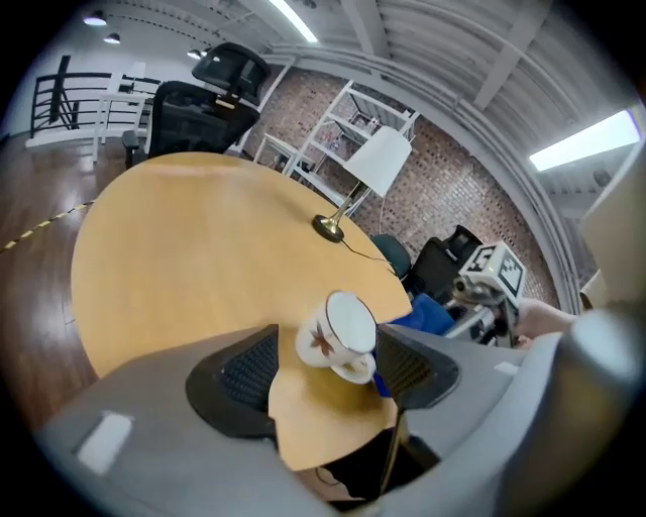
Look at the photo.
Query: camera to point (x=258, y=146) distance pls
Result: Around 2690 mm
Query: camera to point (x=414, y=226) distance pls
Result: Around 2041 mm
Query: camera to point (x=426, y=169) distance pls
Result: Around 1739 mm
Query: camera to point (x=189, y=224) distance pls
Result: Around 209 mm
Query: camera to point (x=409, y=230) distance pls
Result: Around 2089 mm
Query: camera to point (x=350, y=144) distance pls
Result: Around 2054 mm
